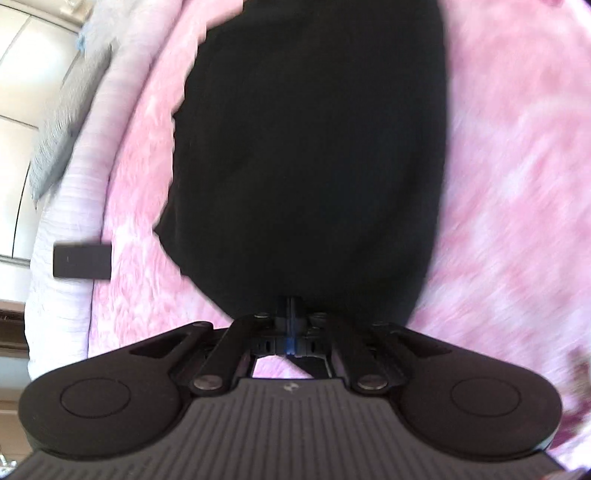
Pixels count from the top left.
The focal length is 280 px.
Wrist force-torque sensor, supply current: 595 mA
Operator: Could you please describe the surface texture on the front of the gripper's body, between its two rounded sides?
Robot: It has a ridged texture made up of fine parallel lines.
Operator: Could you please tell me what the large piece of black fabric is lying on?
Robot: The black fabric is lying on a pink and white patterned cover.
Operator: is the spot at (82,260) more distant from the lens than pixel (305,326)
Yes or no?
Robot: yes
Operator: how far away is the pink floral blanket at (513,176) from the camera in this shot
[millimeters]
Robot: 109
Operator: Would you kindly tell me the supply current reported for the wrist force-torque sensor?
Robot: The wrist force-torque sensor's supply current is 595 mA.
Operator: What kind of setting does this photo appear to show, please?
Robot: A bedroom, on a bed
